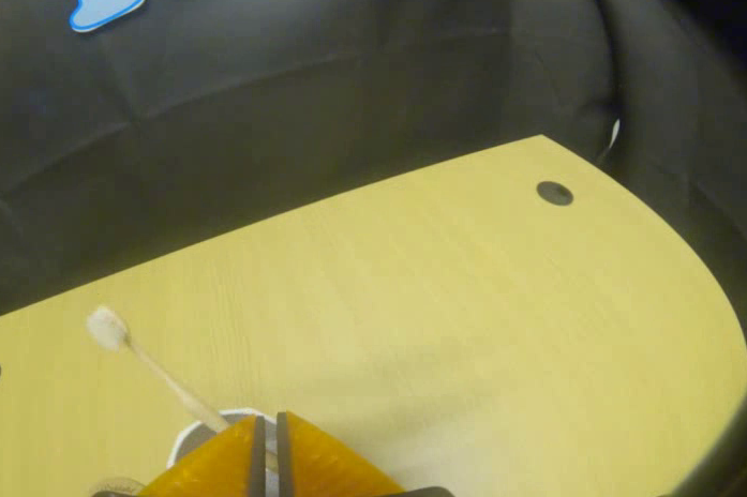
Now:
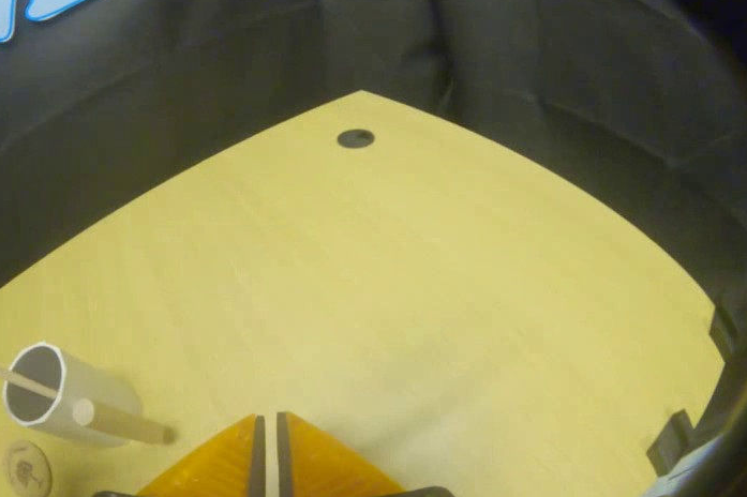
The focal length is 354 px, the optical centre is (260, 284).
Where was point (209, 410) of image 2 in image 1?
[422, 482]
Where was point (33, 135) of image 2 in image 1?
[199, 104]
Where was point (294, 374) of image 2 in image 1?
[513, 449]
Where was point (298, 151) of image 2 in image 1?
[497, 193]
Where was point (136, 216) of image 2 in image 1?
[317, 226]
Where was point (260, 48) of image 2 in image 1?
[460, 68]
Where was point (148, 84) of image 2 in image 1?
[347, 76]
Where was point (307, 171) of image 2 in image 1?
[514, 218]
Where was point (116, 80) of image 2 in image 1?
[312, 64]
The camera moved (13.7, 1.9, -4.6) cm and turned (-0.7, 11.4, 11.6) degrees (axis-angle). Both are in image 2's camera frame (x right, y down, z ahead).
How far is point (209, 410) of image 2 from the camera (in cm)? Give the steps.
Match in image 1: (422, 482)
Lens distortion: too large to triangulate
Depth ≈ 25.3 cm
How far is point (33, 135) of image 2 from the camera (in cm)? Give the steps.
Match in image 1: (199, 104)
Lens distortion: too large to triangulate
Depth ≈ 40.5 cm
